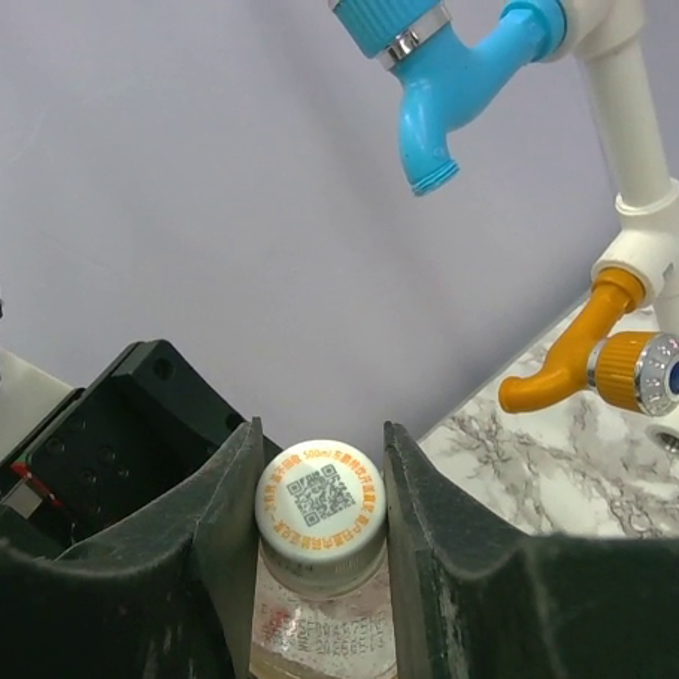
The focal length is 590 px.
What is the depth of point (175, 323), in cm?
56.7
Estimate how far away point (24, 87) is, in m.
0.445
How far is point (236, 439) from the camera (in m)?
0.132
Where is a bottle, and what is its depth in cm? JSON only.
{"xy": [323, 626], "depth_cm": 14.5}
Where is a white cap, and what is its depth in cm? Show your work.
Position in the image: (323, 496)
Edges: (320, 440), (320, 597)
Apparent size = 597 - 440 = 157 px
Physical size ≈ 3.2 cm
Depth = focal length · physical size / apparent size = 590 · 3.2 / 157 = 12.0 cm
